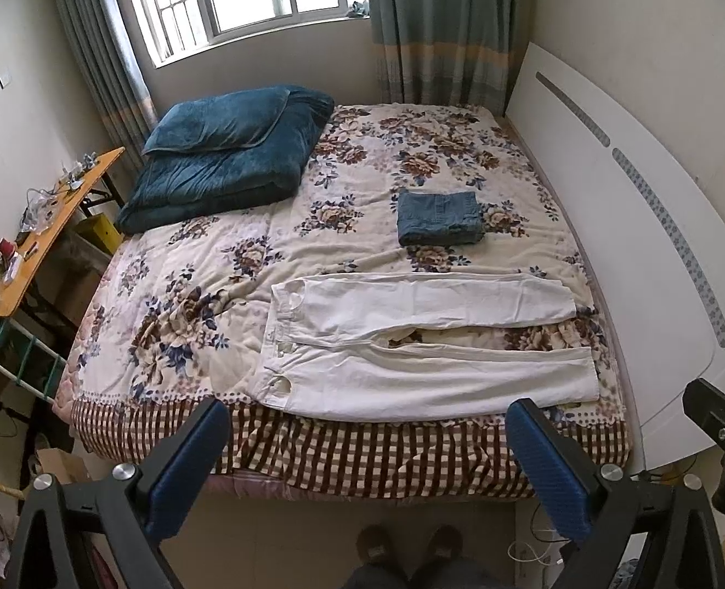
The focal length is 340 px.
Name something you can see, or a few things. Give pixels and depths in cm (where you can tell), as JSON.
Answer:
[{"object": "soft floral bedspread", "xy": [198, 279], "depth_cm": 98.9}, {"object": "white pants", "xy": [427, 379], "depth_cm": 73.6}, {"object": "cluttered wooden side table", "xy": [52, 225]}, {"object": "teal quilt", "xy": [226, 159], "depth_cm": 119.2}]

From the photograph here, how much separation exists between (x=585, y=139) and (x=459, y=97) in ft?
2.991

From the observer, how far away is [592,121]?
86.5 cm

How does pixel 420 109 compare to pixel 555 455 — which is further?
pixel 420 109

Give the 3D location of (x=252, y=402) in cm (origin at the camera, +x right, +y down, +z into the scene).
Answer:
(-25.5, 25.0, 72.4)

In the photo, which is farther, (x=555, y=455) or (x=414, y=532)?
(x=414, y=532)

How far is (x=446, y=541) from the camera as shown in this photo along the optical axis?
83.5 cm

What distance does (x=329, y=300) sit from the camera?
0.889 m

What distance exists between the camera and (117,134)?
170.9 centimetres

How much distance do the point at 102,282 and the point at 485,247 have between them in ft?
4.901

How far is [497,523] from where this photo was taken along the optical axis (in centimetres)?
87.0

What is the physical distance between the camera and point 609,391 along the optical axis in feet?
2.179

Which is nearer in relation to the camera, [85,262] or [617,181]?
[617,181]

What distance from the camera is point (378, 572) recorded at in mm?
554

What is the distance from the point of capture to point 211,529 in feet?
3.020

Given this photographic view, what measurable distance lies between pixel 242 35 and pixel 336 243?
1.624 metres

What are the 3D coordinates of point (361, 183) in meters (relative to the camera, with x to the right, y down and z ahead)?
(-0.005, -0.409, 1.198)

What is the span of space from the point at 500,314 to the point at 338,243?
0.521 meters
